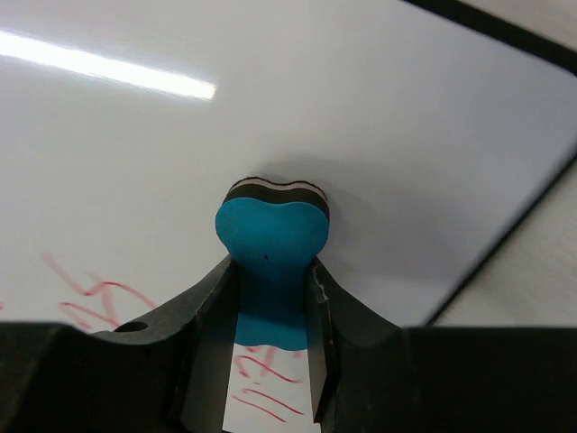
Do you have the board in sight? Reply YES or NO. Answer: YES
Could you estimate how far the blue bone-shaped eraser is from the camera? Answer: The blue bone-shaped eraser has a depth from the camera of 128 mm.
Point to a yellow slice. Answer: This photo doesn't show any yellow slice.
